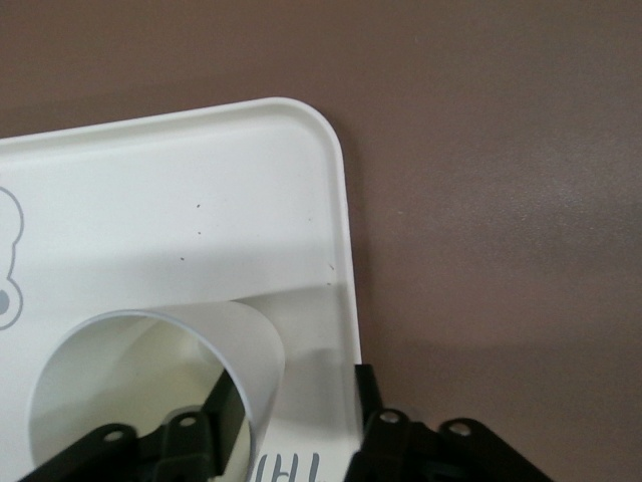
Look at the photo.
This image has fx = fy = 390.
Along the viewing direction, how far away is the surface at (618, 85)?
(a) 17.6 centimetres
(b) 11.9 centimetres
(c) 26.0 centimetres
a
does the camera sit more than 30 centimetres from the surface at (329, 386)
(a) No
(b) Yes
a
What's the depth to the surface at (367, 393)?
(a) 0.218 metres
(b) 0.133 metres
b
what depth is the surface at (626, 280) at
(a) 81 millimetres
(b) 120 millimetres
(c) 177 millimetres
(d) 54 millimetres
c
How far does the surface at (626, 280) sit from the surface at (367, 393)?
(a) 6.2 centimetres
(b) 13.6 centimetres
b
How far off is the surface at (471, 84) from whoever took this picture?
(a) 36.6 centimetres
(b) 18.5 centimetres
b
